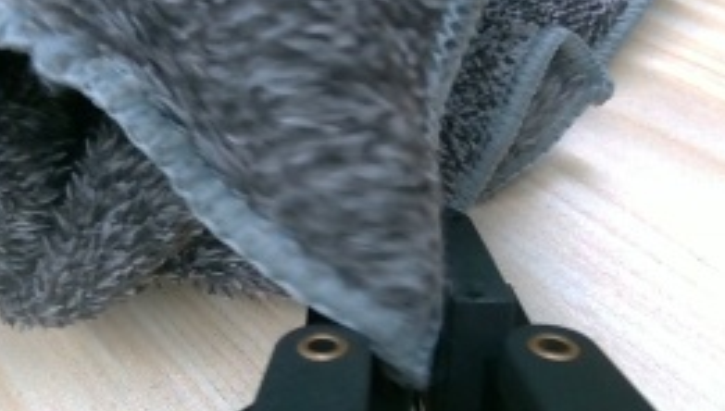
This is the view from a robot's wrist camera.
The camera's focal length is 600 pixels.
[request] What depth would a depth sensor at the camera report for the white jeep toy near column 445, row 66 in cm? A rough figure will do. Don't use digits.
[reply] Not visible.
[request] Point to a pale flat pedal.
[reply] No pale flat pedal visible.
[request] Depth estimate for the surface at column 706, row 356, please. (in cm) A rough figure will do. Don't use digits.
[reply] Twelve centimetres.
